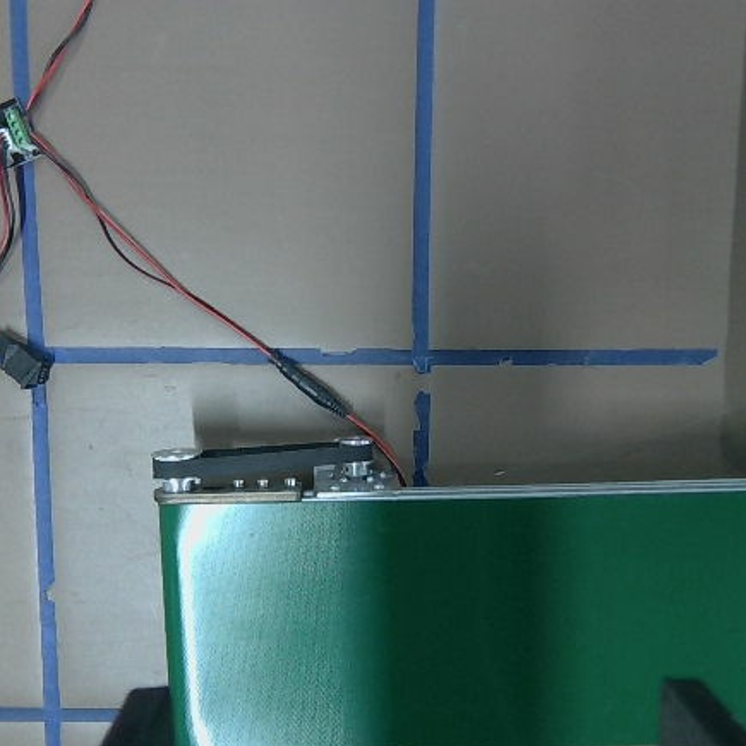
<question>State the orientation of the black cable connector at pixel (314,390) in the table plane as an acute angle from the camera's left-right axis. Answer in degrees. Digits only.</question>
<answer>38</answer>
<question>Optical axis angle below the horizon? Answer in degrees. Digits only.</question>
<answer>85</answer>
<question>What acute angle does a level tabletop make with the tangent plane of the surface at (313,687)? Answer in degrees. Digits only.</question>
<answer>2</answer>
